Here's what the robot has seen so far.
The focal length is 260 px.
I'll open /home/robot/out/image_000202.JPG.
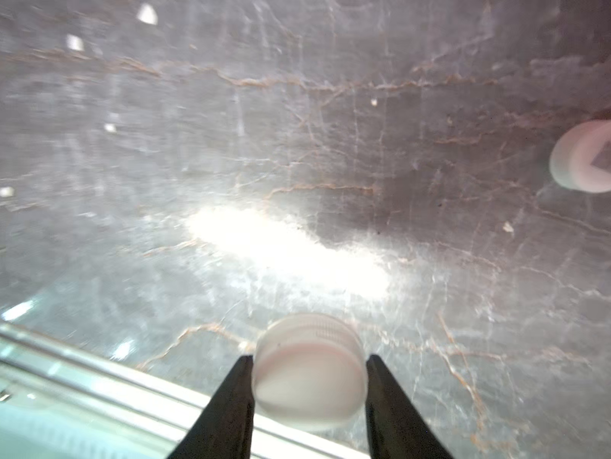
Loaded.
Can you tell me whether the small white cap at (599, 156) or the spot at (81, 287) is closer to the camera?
small white cap at (599, 156)
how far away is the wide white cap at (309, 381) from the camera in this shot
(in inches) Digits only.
3.2
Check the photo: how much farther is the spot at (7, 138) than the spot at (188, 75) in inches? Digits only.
1.1
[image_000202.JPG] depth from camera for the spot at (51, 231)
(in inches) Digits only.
7.3
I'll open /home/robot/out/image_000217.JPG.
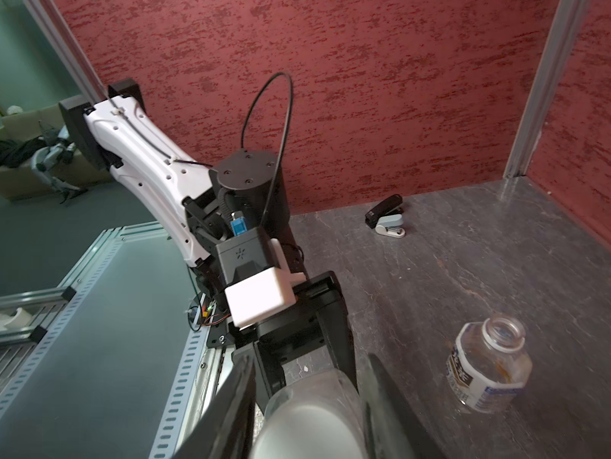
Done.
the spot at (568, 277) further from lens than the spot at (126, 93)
Yep.
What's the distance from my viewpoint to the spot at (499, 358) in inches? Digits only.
9.2
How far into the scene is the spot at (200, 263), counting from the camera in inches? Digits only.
17.1
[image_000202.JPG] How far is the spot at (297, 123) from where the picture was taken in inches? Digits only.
5.5
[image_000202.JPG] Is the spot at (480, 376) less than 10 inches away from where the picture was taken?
Yep.
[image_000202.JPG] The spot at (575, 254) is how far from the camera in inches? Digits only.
5.4
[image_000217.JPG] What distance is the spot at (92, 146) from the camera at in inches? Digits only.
13.6
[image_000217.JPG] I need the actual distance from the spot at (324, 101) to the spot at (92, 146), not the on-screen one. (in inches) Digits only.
18.2
